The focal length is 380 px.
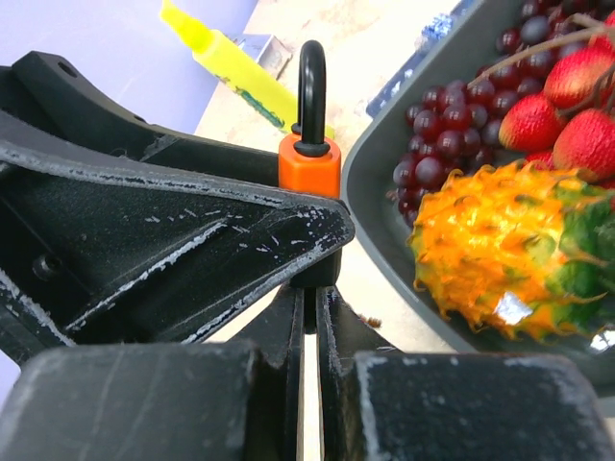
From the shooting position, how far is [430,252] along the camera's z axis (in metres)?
0.219

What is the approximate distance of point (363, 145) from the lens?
0.319 m

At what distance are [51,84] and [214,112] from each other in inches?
20.48

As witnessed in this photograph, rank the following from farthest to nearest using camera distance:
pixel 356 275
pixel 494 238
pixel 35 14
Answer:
pixel 35 14, pixel 356 275, pixel 494 238

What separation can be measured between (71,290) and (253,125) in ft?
1.565

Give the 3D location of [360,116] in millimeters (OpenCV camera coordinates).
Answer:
(51, -133, 419)

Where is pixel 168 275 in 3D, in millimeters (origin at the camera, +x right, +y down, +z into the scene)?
(-41, 11, 106)

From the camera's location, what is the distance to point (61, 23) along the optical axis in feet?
1.687

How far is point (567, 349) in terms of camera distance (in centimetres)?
23.8

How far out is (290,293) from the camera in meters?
0.118

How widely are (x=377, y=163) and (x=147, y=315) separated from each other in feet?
0.854

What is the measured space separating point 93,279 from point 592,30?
12.79 inches

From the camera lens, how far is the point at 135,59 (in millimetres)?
585

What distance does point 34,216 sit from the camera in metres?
0.096

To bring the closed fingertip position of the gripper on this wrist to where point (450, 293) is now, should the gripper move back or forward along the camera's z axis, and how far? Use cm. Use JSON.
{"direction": "forward", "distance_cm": 7.1}

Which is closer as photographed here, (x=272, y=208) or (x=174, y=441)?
(x=174, y=441)

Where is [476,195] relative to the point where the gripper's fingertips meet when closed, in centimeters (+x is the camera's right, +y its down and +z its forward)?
(9.0, -4.0, 5.8)

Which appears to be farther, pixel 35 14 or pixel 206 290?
pixel 35 14

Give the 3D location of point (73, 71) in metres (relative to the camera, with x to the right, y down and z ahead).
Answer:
(-0.096, -0.065, 0.148)

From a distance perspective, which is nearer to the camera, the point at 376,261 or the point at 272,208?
the point at 272,208

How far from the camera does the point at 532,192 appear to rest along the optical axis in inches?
7.51

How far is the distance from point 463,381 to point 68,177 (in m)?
0.092

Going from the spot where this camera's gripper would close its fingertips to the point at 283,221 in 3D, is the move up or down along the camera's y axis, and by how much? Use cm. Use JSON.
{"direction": "up", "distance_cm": 2.2}

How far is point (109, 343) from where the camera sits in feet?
0.345

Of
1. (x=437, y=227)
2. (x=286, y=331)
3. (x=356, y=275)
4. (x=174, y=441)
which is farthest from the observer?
(x=356, y=275)

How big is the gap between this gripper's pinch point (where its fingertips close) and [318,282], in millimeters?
26

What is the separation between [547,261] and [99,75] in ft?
2.057
